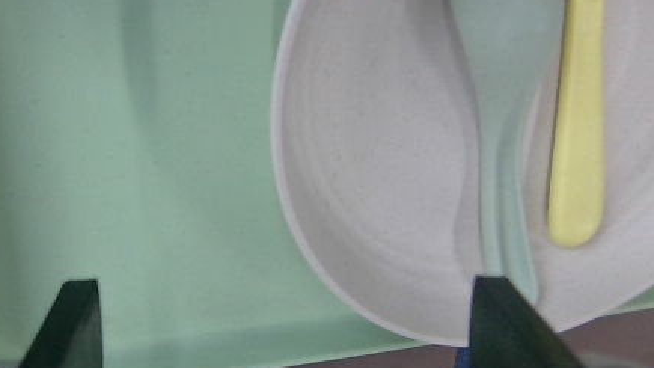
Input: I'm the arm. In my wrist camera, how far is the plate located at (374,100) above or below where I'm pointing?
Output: 3.5 centimetres up.
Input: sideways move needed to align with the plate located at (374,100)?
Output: 3.2 centimetres right.
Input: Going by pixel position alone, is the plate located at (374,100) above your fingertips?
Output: Yes.
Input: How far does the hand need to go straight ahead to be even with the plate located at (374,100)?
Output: 7.7 centimetres.
